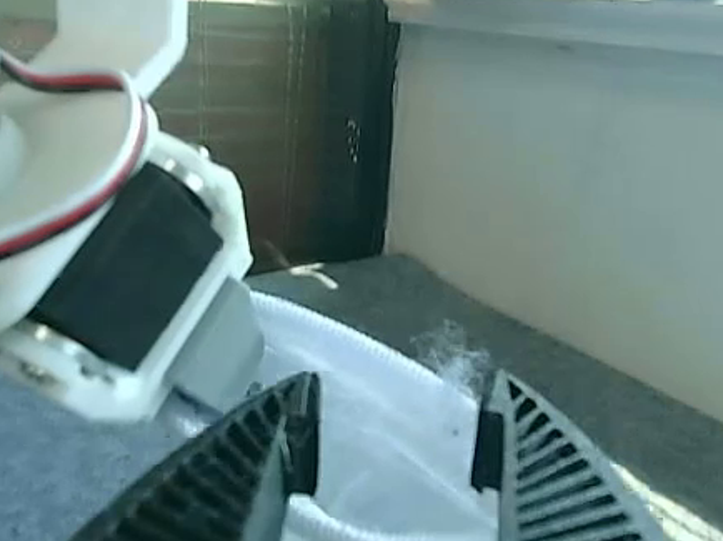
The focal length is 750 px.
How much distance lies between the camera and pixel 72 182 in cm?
12.2

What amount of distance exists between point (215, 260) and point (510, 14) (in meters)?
0.460

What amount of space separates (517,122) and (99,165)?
54.6 cm

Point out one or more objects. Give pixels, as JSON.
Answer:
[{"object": "pouch", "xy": [375, 478]}]

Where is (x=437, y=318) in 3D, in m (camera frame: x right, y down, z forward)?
(0.066, 0.042, 0.649)

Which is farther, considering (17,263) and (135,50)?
(135,50)

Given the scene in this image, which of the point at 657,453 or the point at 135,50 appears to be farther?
the point at 657,453

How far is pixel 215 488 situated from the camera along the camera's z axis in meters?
0.099

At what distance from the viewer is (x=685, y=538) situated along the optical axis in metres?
0.403

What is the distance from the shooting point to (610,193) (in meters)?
0.567

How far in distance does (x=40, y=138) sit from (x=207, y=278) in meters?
0.041

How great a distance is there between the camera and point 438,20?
62.2 centimetres

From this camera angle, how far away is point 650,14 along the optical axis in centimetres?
45.6

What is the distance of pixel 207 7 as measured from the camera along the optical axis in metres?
0.630

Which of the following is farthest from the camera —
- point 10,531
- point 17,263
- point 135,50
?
point 10,531

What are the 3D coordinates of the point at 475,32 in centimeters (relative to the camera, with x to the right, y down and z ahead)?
(9.8, -20.5, 64.0)

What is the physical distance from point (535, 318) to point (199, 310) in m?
0.536

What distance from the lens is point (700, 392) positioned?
53.2 centimetres
